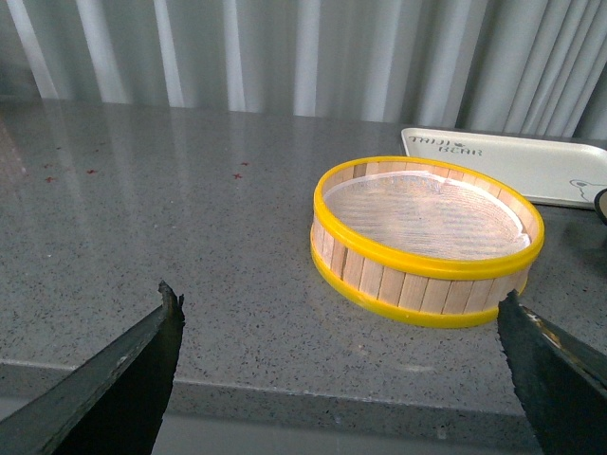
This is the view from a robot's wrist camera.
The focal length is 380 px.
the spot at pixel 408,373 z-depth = 0.280 m
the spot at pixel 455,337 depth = 0.311 m
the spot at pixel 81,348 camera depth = 0.286 m
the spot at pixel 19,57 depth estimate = 0.834 m
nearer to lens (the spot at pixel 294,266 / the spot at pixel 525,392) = The spot at pixel 525,392
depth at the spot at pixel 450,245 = 0.378 m
